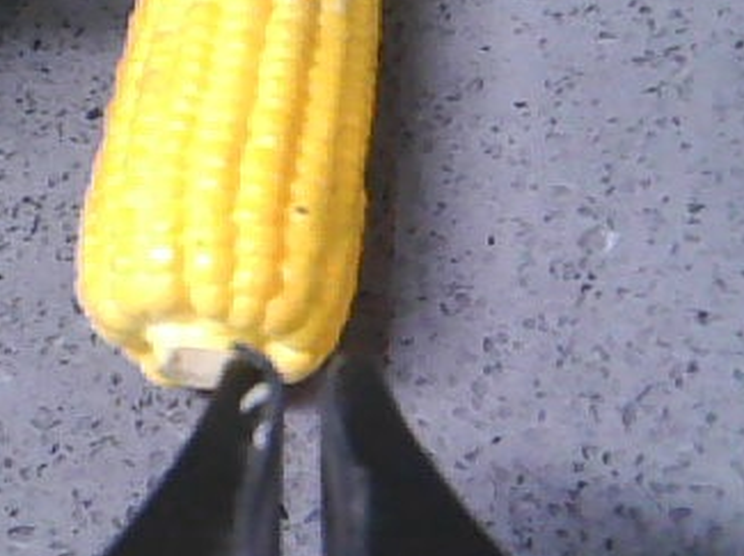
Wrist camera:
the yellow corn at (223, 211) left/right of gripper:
left
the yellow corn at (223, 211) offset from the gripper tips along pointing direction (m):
0.064
